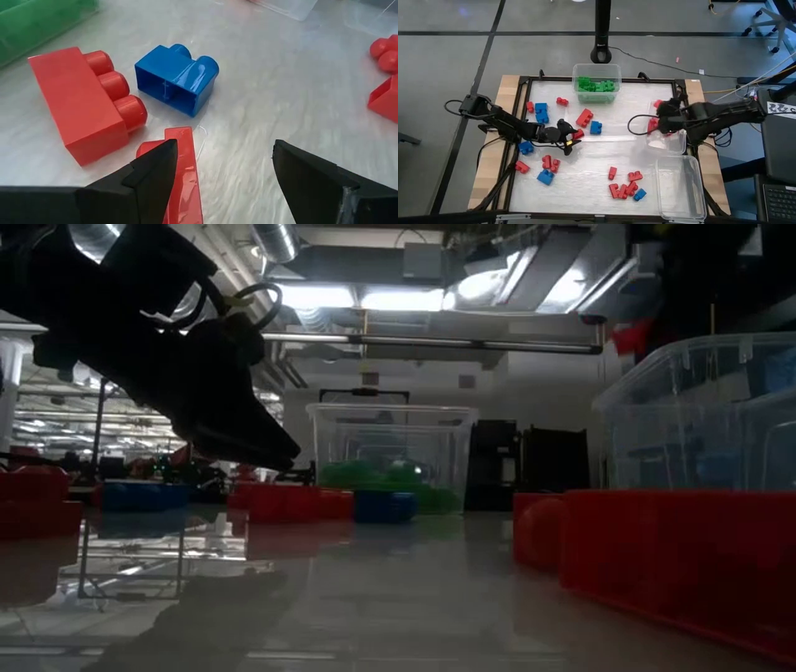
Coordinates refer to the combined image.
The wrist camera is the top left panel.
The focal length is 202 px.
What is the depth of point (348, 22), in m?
0.366
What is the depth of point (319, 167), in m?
0.071
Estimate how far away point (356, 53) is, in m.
0.301
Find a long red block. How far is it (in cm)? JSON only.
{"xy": [87, 106], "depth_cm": 13.4}
